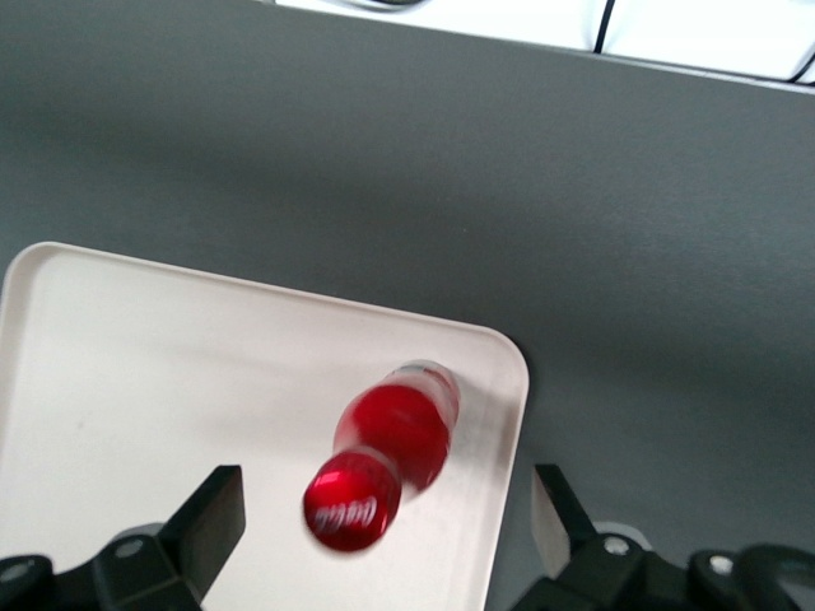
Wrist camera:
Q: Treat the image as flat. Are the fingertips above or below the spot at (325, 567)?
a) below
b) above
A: b) above
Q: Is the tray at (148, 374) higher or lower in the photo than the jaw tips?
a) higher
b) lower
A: a) higher
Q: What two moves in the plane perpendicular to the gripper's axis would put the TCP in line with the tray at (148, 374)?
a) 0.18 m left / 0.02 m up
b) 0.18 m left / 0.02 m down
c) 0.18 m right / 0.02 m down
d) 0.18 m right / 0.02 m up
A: b) 0.18 m left / 0.02 m down
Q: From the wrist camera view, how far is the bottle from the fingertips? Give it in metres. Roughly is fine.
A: 0.05 m.
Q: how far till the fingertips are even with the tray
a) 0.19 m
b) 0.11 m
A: a) 0.19 m
